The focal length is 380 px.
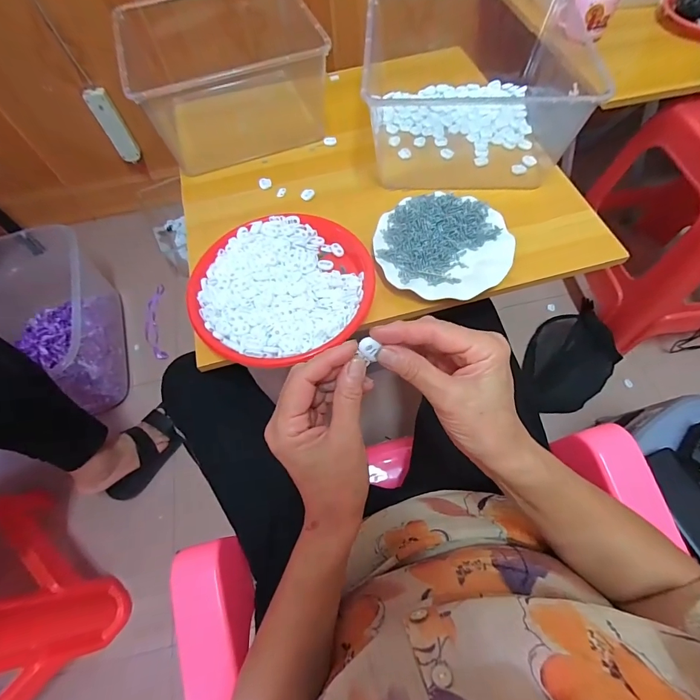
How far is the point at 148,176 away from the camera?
1119 mm

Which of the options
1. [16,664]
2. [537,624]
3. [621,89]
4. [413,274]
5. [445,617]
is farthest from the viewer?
[621,89]

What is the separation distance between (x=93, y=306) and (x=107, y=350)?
0.145m

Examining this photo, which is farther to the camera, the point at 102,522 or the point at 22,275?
the point at 22,275

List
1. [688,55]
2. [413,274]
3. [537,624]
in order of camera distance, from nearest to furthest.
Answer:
[537,624]
[413,274]
[688,55]

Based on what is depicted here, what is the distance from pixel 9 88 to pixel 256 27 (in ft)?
1.921

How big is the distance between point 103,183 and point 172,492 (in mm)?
912

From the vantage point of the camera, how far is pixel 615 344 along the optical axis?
0.907 meters

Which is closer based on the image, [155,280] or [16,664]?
[16,664]

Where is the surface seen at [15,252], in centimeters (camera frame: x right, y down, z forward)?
(-98.2, -28.5, 111.4)

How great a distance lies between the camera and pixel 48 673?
2.098 feet

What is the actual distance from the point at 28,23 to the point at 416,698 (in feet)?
4.067

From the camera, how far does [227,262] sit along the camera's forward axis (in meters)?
0.501

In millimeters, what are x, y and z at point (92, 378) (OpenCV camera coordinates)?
(-614, 67, 903)

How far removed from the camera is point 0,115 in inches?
35.98

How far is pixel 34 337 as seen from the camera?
3.050 feet

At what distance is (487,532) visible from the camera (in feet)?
1.164

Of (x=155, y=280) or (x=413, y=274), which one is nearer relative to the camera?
(x=413, y=274)

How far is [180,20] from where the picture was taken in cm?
85.5

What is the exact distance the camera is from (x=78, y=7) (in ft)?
2.647

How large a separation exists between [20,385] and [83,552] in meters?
0.391

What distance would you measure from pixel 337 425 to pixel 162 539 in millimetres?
774

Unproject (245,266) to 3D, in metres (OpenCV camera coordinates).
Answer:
(-0.137, -0.109, 0.495)
